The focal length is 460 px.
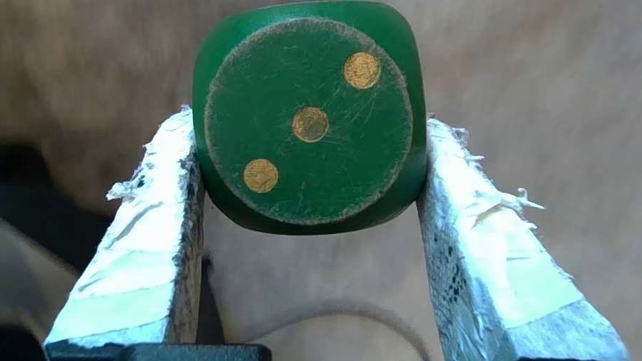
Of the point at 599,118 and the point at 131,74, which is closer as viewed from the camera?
the point at 131,74

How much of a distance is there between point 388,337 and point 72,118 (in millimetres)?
533

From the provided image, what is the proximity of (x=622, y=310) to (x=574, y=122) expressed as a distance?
298 millimetres

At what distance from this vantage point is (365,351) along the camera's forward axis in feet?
2.309

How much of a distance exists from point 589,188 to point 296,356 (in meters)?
0.467

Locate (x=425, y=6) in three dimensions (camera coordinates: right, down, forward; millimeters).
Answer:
(121, -203, 542)

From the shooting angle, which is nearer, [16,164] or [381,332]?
[16,164]

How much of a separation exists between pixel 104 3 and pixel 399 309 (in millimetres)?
560

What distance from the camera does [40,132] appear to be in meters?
0.546

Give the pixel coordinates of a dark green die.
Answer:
(311, 116)

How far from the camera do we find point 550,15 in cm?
56.0

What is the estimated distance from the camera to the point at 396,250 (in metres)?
0.641

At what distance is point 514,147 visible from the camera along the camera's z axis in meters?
0.609

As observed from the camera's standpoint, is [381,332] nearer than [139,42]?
No

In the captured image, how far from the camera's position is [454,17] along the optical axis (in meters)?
0.549

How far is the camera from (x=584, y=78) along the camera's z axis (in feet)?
1.935

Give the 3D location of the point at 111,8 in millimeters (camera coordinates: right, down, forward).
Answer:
(-249, -204, 508)

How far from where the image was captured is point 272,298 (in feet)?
2.131
